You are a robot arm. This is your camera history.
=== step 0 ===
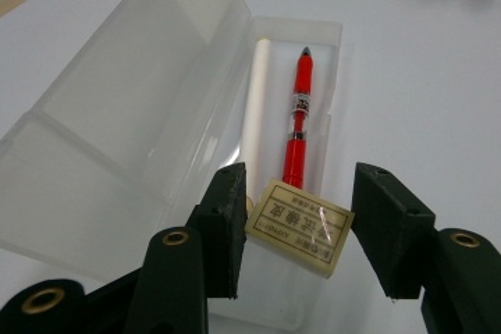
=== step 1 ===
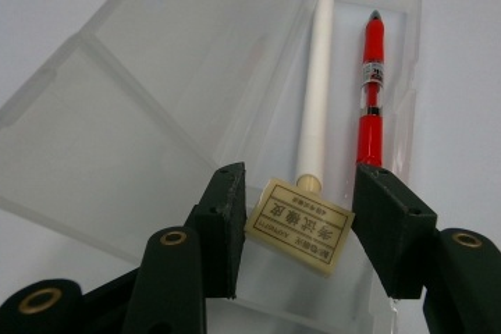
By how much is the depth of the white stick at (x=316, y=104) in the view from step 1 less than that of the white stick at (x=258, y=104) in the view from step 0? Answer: 0.043 meters
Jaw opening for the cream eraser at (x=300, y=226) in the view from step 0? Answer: 0.020 meters
